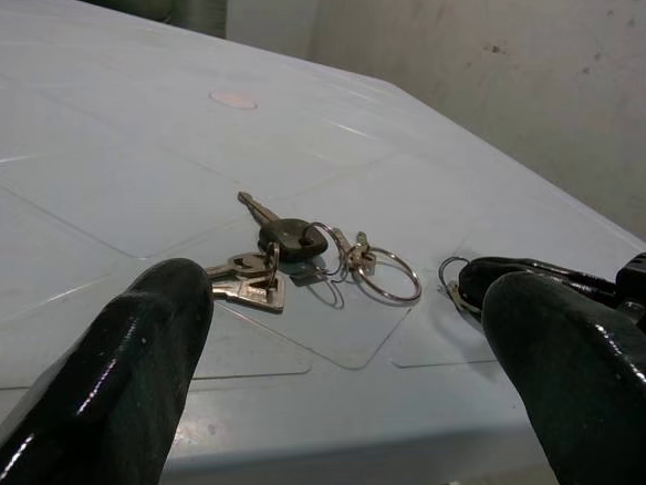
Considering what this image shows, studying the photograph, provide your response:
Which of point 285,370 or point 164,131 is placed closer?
point 285,370

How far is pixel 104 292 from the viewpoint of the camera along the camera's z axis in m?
0.187

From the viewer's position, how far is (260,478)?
0.145 meters

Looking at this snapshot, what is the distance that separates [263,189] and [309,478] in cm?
20.2

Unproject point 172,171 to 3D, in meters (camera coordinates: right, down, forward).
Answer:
(-0.099, -0.047, 0.296)

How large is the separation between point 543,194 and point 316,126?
27.3cm

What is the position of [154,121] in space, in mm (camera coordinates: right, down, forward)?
(-135, -97, 362)

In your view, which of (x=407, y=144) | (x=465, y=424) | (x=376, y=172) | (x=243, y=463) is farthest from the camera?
(x=407, y=144)

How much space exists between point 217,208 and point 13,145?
12.6cm

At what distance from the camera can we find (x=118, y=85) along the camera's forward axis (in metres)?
0.411

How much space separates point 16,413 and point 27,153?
0.256 m

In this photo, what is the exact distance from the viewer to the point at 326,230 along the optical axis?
0.282 m

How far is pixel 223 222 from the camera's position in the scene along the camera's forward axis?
0.859 feet

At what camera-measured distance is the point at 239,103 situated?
0.476 meters

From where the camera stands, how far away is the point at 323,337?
20.4cm

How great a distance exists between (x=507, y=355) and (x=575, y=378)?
21 millimetres

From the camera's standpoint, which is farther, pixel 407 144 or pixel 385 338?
pixel 407 144

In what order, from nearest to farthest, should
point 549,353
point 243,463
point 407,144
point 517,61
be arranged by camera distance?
point 549,353, point 243,463, point 407,144, point 517,61

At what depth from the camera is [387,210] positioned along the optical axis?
0.346 m

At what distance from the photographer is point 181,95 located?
441 millimetres

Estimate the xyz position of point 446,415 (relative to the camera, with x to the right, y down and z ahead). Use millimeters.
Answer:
(51, 71, 186)

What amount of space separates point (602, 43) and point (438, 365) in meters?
0.802

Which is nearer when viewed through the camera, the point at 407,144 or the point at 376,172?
the point at 376,172
